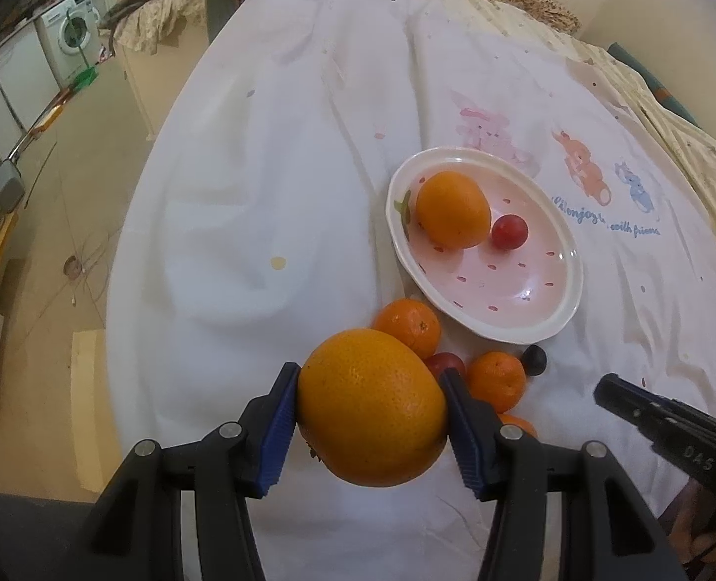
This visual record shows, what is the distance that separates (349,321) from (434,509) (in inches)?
5.42

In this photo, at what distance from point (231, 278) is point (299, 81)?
0.792ft

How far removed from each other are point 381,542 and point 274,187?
256 millimetres

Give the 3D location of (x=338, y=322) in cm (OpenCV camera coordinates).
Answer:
(-1.3, 2.0, 19.6)

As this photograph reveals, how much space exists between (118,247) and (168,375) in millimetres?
145

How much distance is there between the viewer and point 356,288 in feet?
0.69

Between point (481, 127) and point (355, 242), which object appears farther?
point (481, 127)

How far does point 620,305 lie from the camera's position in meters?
0.25

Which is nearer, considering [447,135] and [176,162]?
[176,162]

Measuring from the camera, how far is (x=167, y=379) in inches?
6.12

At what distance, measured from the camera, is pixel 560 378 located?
0.21 m

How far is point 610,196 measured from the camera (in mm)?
325

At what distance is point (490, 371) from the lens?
0.18 metres

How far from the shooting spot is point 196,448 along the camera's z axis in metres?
0.07

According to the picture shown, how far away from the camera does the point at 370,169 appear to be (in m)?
0.26

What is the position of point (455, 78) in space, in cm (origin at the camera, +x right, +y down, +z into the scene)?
(14.3, -32.1, 36.2)

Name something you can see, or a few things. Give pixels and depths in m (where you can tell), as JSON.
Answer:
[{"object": "floor", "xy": [46, 250]}, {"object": "washing machine", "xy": [69, 31]}, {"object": "cloth", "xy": [268, 175], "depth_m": 0.219}, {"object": "pink oval plate", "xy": [541, 318], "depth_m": 0.220}]

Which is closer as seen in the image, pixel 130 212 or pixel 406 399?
pixel 406 399
